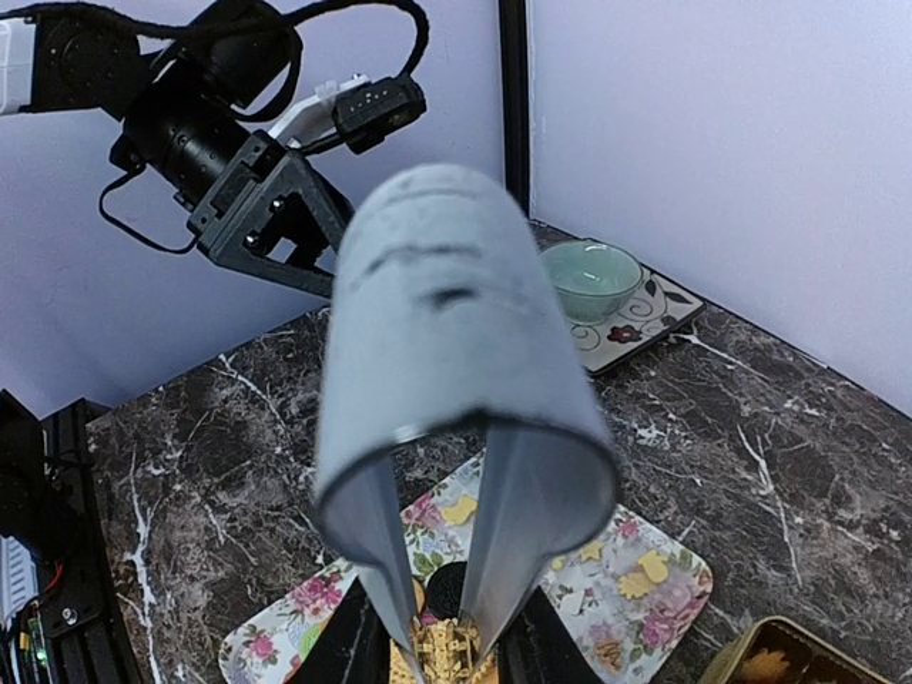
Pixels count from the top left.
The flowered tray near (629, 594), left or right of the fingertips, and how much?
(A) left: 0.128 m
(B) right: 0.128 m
B
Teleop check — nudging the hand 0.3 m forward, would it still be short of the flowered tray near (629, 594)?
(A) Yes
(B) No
B
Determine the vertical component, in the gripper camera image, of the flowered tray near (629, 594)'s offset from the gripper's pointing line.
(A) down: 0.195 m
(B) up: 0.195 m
A
